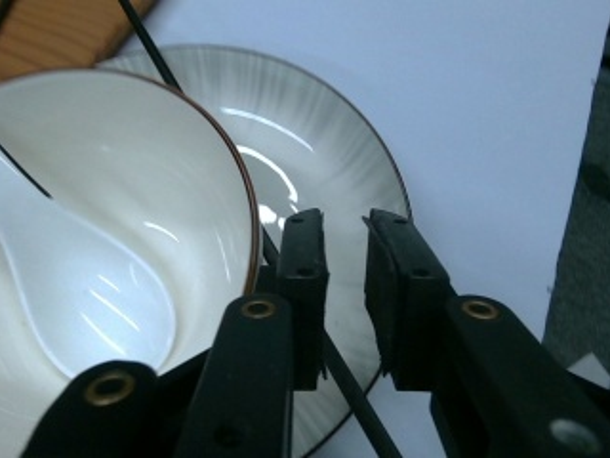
Q1. How far does the glossy cream ceramic bowl at (x=142, y=180) lie from the point of view of this shot?
A. 0.16 m B. 0.10 m
A1. A

Q2. Give me the direct distance from point (x=513, y=92) to the glossy cream ceramic bowl at (x=142, y=180).
A. 0.13 m B. 0.19 m
A2. B

Q3. Need to know how much deeper point (x=309, y=31) is than point (x=143, y=247).
A. 0.07 m B. 0.10 m
A3. A

Q4. Estimate depth: point (x=12, y=306).
A. 0.02 m B. 0.08 m C. 0.14 m D. 0.04 m
A4. C

Q5. In this picture, how far from the camera is point (x=437, y=50)?
A. 0.56 m B. 0.36 m C. 0.22 m
A5. C

